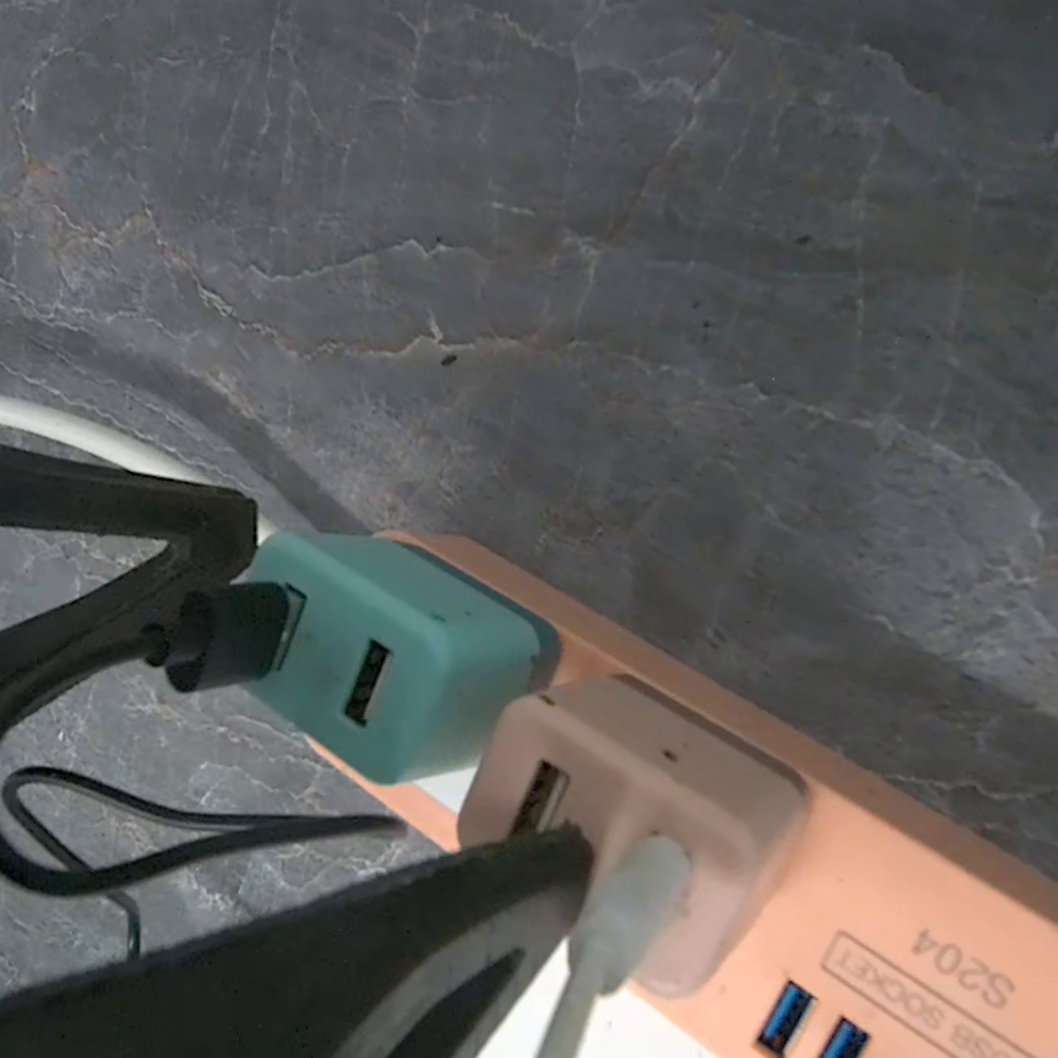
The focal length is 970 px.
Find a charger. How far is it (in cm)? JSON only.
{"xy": [610, 763], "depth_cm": 13.2}
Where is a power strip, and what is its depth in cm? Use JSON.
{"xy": [937, 1003], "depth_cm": 15.3}
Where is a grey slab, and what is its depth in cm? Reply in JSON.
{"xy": [610, 190], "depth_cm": 21.1}
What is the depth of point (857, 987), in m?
0.16
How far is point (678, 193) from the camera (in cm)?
20.4
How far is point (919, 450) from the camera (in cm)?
18.3
